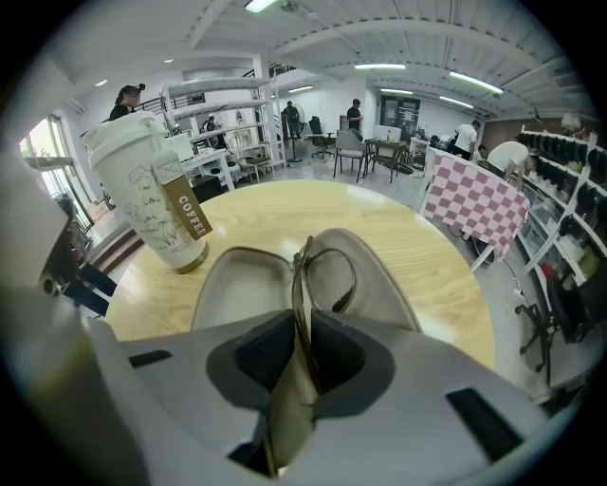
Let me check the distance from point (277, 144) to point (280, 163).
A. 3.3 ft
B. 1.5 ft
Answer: B.
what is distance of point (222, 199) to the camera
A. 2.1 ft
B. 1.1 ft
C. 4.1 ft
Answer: B.
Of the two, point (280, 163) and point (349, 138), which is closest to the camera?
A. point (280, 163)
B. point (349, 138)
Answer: B.
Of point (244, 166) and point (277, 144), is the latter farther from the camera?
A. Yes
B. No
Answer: A.
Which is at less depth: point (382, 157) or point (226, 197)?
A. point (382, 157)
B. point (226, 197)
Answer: B.
